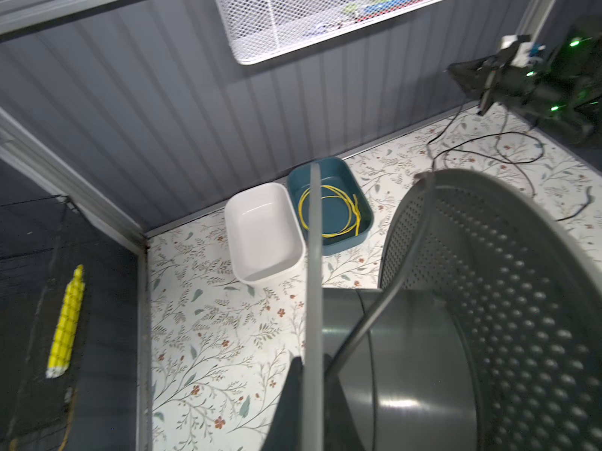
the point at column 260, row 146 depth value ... 68.1 cm
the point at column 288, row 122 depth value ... 65.5 cm
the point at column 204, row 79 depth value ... 52.2 cm
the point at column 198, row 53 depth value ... 48.6 cm
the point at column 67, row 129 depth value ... 50.8 cm
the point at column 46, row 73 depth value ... 43.9 cm
